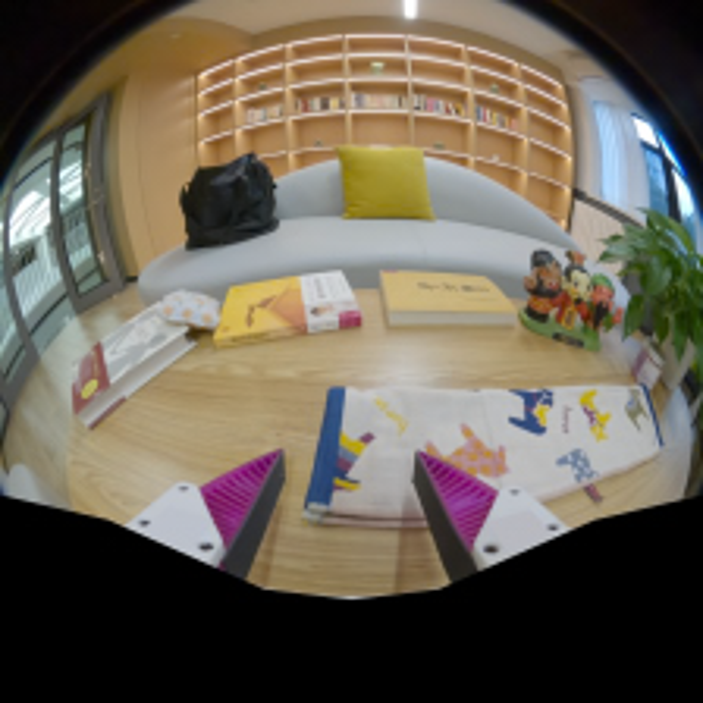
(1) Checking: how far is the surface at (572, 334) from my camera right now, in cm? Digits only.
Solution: 34.1
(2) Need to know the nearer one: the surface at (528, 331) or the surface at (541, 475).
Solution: surface at (541, 475)
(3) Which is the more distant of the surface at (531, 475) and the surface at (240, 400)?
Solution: surface at (240, 400)
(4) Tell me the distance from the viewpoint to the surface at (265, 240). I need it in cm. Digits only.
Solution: 88.8
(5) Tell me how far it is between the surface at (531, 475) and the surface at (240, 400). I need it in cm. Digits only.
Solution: 30.2
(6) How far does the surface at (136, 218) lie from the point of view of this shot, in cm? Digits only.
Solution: 150.9
